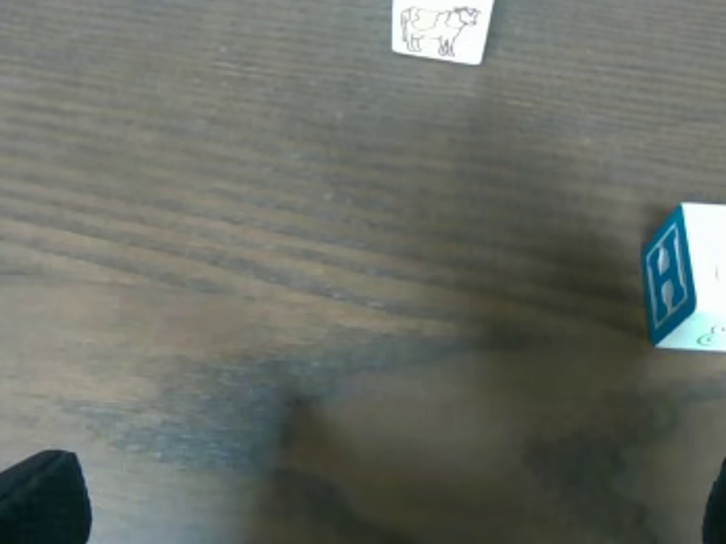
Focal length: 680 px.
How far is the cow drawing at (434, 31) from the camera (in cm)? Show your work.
Physical size ~ 2.0 cm
Opposite edges: (401, 31), (462, 31)
Size in pixels = 462 - 401 = 61 px
Distance from the camera = focal length * physical size / size in pixels = 680 * 2.0 / 61 = 22.3 cm
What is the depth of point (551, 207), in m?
0.21
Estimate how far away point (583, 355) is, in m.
0.19
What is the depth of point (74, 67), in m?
0.22
